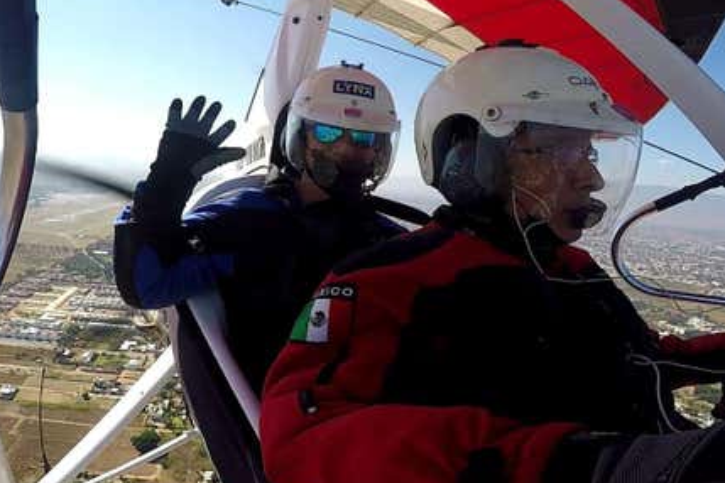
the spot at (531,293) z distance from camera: 93.0 centimetres
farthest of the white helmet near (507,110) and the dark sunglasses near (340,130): The dark sunglasses
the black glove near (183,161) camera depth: 149.1 centimetres
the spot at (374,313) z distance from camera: 92.0 centimetres
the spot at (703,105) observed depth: 141.9 centimetres
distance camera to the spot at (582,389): 91.2 centimetres
